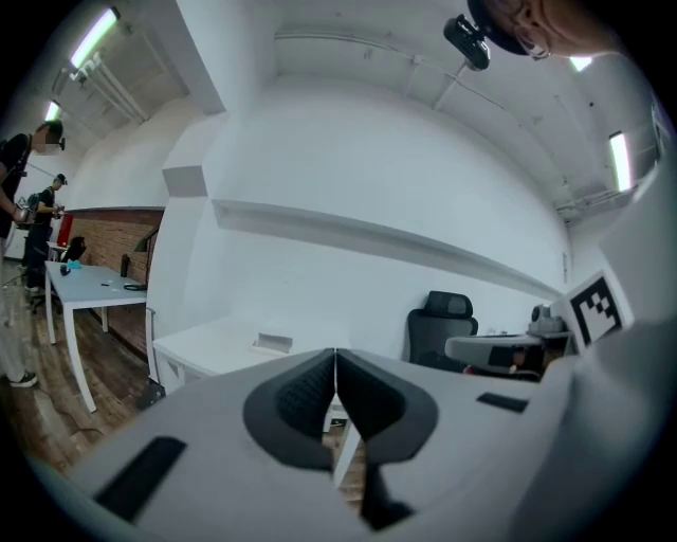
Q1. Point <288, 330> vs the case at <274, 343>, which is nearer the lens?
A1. The case at <274, 343>.

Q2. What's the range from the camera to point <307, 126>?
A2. 92.0 cm.

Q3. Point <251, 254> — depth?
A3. 98.6 cm.

